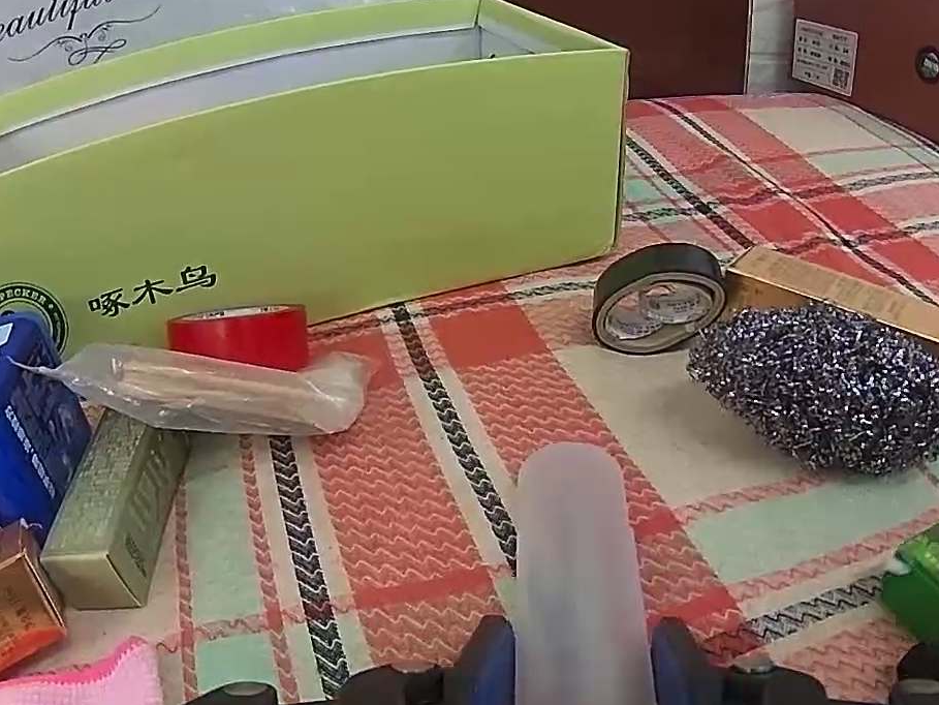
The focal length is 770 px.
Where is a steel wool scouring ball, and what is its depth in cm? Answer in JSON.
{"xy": [843, 391], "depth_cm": 19.1}
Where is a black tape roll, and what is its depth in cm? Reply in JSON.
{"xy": [659, 293], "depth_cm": 24.1}
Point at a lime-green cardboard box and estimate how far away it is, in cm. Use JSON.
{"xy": [355, 157], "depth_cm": 22.9}
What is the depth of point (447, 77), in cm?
22.5
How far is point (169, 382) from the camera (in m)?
0.175
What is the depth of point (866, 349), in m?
0.192
